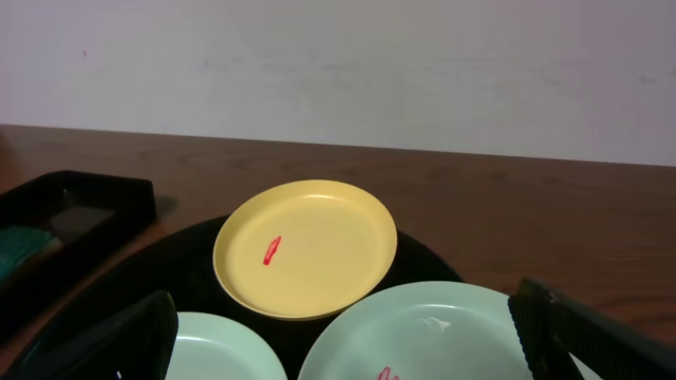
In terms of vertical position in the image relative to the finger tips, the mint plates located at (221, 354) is further down.
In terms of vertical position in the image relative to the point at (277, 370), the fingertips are further up.
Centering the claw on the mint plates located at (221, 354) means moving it 0.089 m left and 0.155 m down.
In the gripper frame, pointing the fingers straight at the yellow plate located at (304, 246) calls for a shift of 0.033 m left and 0.134 m down.
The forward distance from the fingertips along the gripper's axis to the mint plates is 0.114 m.
